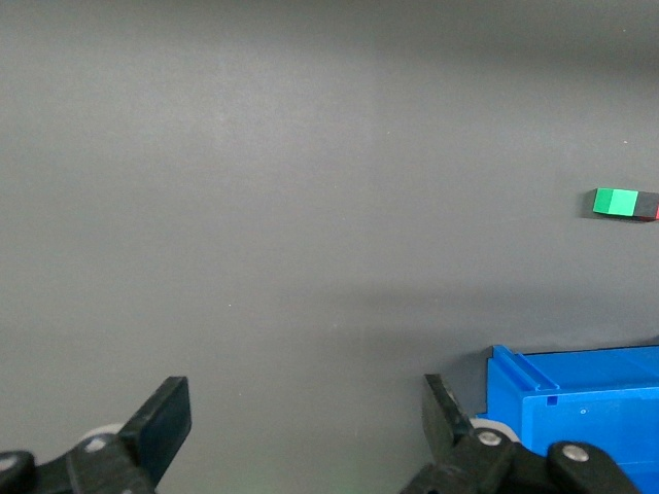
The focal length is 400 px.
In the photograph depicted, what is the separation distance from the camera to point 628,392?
471 millimetres

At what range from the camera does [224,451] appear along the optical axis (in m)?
0.634

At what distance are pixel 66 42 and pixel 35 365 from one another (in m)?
0.469

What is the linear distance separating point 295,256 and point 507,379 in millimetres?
336

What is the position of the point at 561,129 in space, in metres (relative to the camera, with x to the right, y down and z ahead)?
(0.325, -0.174, 0.562)

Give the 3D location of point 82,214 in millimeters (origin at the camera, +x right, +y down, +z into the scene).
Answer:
(-357, -53, 565)

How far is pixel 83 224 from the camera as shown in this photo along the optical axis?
1.863 ft

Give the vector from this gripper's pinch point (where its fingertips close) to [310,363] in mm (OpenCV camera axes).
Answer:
(-24, 110, 448)

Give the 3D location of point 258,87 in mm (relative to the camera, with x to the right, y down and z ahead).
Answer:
(-101, -223, 543)

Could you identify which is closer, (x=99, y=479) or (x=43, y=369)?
(x=99, y=479)

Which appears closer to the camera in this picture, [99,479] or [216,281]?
[99,479]

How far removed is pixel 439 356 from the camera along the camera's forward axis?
0.615 meters

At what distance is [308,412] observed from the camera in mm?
625

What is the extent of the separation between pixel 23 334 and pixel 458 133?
2.315ft

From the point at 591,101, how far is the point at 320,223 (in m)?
0.419

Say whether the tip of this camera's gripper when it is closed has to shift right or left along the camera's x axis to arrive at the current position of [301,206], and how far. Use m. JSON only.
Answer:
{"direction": "left", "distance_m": 0.035}

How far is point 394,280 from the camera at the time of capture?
1.946 ft

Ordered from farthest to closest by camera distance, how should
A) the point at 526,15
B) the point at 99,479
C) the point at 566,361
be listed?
the point at 566,361, the point at 526,15, the point at 99,479

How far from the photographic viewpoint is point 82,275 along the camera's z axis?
1.904 ft

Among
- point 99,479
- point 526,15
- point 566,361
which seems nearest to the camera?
point 99,479

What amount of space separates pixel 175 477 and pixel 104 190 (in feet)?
1.518

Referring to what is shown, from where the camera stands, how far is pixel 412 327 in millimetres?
606

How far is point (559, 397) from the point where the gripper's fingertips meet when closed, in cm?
42.1

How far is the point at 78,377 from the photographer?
0.607m

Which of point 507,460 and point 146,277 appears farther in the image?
point 146,277

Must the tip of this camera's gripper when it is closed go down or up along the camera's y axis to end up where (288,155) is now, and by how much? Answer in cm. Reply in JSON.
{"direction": "up", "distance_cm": 19.6}

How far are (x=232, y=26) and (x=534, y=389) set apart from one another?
60.1cm
